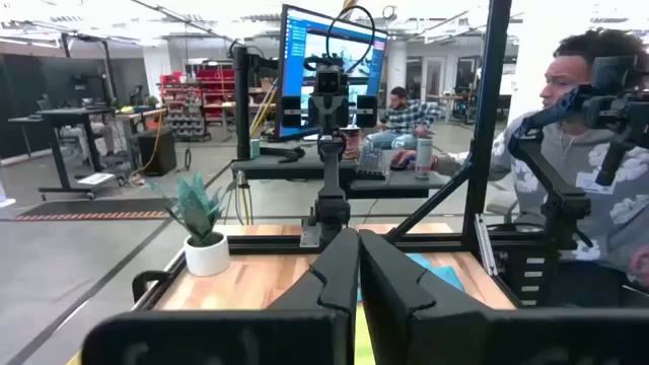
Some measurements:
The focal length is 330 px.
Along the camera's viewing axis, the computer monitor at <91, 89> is 3.73 m out.
